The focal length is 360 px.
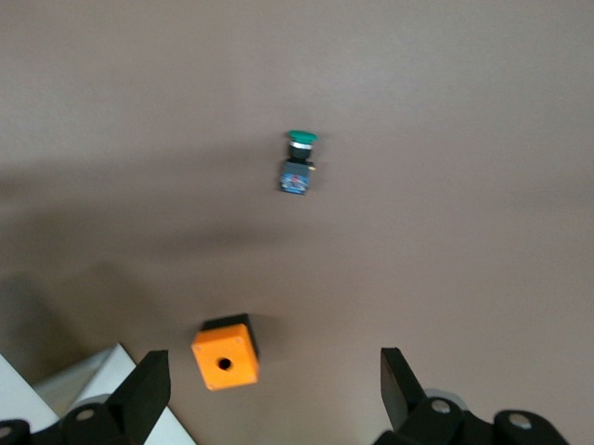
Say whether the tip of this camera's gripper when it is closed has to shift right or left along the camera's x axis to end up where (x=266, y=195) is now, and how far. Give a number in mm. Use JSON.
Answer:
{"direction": "left", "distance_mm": 34}

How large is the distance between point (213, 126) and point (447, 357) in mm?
505

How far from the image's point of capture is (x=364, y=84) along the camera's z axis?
0.456m

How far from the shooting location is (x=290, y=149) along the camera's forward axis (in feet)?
1.506

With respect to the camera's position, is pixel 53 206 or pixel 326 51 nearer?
pixel 326 51

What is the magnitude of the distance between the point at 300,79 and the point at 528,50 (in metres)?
0.286

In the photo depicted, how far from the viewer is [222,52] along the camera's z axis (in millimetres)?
444

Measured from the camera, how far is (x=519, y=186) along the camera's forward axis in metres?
0.495

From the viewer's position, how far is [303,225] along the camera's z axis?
512mm

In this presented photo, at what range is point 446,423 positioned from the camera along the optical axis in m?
0.097

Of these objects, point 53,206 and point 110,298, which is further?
point 110,298

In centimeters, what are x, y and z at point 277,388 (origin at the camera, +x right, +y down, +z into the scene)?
(-3.6, 27.6, 59.7)

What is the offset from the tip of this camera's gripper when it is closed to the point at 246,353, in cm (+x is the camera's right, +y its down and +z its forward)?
(-6.4, 12.3, 34.0)

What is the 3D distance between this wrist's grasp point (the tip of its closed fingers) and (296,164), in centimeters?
32.6

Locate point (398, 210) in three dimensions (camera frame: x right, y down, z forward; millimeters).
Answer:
(140, -18, 505)

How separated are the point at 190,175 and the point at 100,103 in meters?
0.145

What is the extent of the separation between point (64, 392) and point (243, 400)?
266mm

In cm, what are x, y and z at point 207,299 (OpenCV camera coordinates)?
(-14.0, 11.6, 54.8)

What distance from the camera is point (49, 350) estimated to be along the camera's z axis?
57.5 cm

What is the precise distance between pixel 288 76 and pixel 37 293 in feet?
1.620

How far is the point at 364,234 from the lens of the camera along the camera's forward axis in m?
0.516

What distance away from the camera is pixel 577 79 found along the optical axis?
1.484 feet

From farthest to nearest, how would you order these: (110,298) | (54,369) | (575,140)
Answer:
1. (54,369)
2. (110,298)
3. (575,140)

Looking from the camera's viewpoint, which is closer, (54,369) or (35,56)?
(35,56)

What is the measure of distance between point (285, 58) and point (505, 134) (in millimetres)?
305

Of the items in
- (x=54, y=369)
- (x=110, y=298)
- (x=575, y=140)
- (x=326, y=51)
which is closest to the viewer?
(x=326, y=51)

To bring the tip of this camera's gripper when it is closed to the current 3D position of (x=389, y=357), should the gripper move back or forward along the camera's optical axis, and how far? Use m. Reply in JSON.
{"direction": "back", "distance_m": 0.023}
